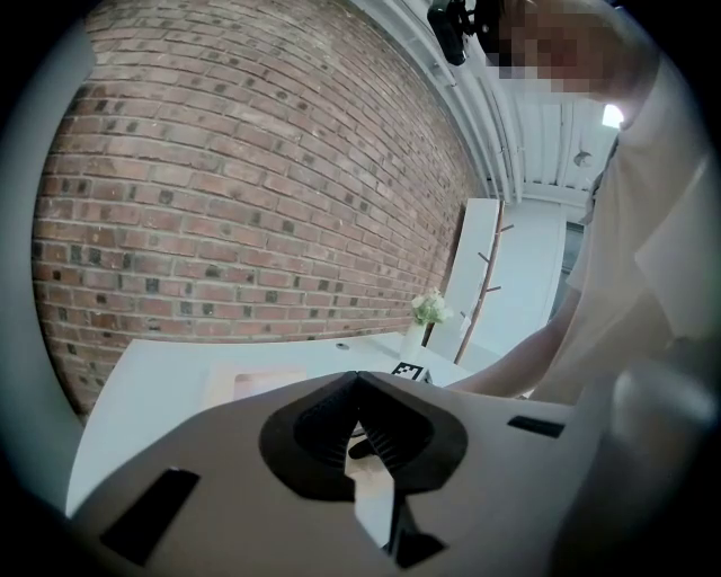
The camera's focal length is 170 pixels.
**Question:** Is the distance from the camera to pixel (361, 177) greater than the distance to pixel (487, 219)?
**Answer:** no

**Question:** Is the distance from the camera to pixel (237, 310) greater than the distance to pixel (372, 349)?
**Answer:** no

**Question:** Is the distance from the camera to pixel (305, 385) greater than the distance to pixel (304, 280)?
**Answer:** no

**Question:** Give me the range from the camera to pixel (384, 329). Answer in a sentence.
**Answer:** From the lens, pixel (384, 329) is about 1017 mm away.

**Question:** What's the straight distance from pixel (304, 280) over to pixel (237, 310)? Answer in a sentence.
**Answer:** The distance of pixel (304, 280) from pixel (237, 310) is about 248 mm.

